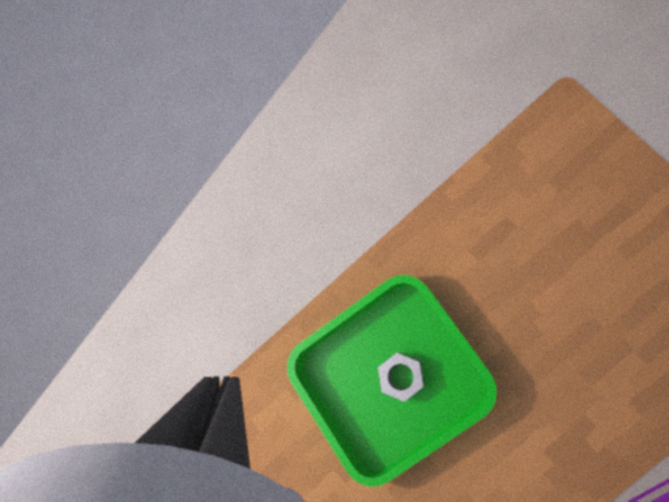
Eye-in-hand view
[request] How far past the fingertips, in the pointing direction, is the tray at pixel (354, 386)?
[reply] 21.8 cm ahead.
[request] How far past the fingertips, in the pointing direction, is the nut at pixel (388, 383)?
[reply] 20.3 cm ahead.
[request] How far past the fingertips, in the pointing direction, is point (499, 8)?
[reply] 32.2 cm ahead.
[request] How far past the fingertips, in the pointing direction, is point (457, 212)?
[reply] 26.1 cm ahead.
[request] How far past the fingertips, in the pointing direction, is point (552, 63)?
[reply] 29.5 cm ahead.
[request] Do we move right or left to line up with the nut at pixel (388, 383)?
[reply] right
